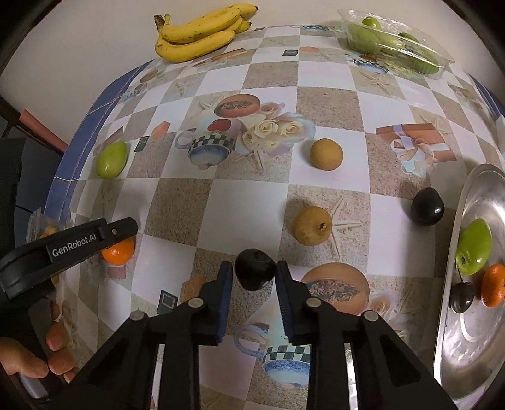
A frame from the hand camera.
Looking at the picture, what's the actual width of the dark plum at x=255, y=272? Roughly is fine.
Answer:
26 mm
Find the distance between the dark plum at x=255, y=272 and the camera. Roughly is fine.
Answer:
113 mm
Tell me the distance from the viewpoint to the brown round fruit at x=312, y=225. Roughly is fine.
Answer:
114 mm
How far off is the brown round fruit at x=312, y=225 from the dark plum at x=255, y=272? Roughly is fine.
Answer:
45 mm
